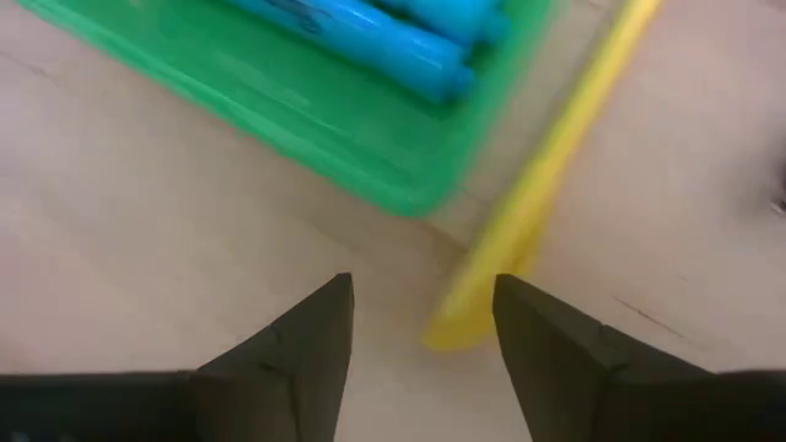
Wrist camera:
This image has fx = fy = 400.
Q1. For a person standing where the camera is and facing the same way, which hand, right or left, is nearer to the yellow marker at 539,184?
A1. Right

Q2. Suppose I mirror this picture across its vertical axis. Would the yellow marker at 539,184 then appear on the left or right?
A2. Left

